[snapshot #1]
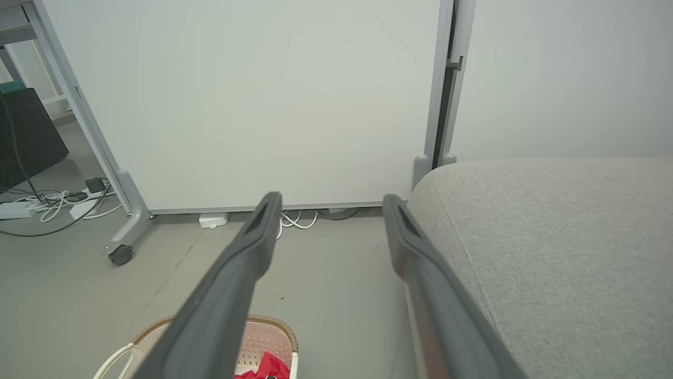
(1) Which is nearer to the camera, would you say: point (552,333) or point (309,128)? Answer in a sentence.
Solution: Out of point (552,333) and point (309,128), closest to the camera is point (552,333).
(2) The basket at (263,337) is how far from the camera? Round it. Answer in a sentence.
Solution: The range from the camera to the basket at (263,337) is 46 centimetres.
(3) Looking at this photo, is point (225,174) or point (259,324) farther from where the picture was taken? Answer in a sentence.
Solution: Of point (225,174) and point (259,324), the more remote from the camera is point (225,174).
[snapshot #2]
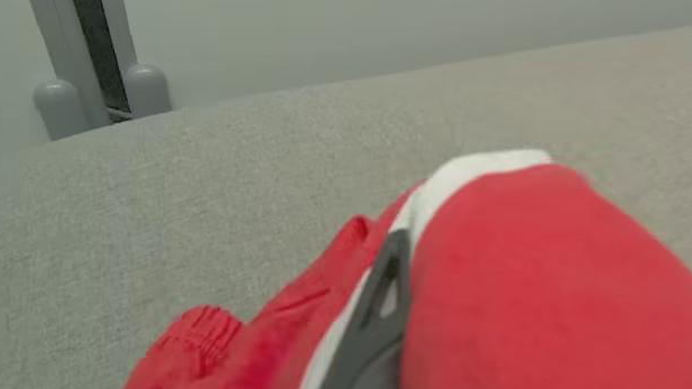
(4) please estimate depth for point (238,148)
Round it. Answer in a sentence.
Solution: The estimated depth of point (238,148) from the camera is 31 centimetres.
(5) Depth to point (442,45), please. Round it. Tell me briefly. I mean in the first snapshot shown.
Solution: From the lens, point (442,45) is about 60 centimetres away.
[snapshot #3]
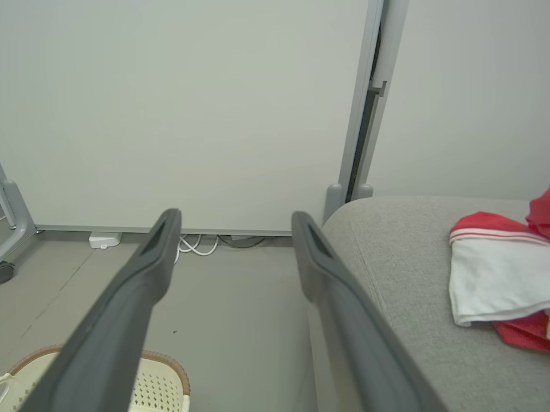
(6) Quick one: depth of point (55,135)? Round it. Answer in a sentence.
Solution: The distance from the camera to point (55,135) comes out to 66 centimetres.
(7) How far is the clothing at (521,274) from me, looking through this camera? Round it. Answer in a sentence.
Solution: In this image, the depth of the clothing at (521,274) is roughly 26 centimetres.
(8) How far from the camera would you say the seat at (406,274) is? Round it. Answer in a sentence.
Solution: The distance between the lens and the seat at (406,274) is 34 centimetres.
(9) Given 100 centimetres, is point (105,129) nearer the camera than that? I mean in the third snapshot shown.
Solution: yes
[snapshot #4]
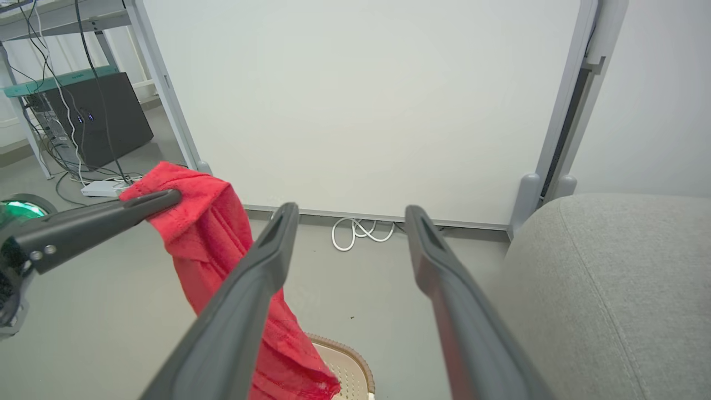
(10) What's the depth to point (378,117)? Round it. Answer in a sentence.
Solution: From the viewpoint of this photo, point (378,117) is 66 centimetres away.
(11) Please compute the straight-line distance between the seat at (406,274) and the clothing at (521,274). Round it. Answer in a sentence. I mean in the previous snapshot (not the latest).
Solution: As the crow flies, the seat at (406,274) to the clothing at (521,274) is 10 centimetres.
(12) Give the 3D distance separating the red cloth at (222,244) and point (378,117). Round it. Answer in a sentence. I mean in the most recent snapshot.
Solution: A straight line from the red cloth at (222,244) to point (378,117) would be 55 centimetres long.
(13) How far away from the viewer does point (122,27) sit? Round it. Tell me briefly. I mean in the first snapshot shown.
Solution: Looking through the camera, point (122,27) is about 60 centimetres away.
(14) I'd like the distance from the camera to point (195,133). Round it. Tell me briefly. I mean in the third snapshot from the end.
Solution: The z-distance from the camera to point (195,133) is 33 centimetres.
